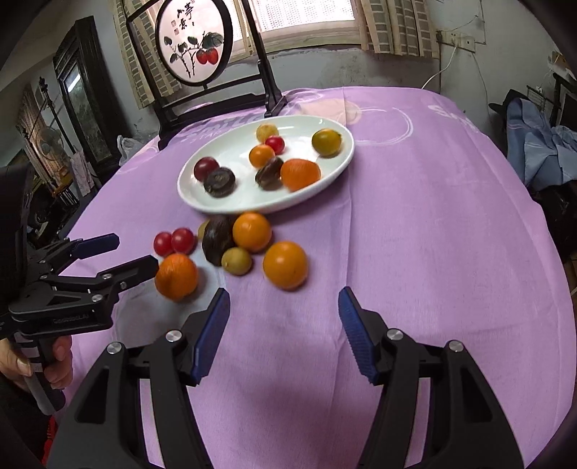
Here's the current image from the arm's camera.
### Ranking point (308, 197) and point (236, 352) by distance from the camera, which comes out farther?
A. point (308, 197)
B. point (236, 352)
A

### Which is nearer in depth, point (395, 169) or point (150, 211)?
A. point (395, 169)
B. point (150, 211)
A

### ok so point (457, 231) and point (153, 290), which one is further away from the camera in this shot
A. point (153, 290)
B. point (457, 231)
A

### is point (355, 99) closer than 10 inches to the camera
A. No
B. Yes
A

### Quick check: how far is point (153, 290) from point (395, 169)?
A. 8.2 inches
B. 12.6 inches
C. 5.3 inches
B

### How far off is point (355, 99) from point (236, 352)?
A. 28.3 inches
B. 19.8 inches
B

